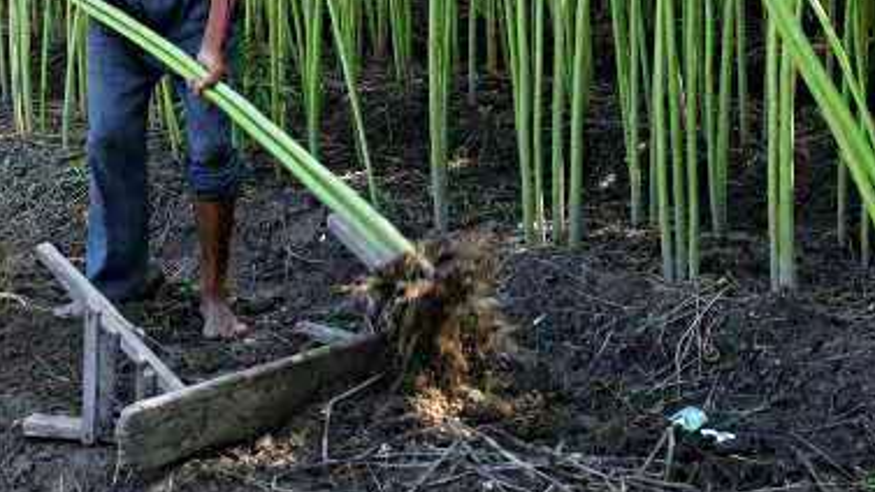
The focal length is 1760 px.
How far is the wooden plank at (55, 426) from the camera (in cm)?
360.2
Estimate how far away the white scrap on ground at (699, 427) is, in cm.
358.4
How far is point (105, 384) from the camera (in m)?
3.574
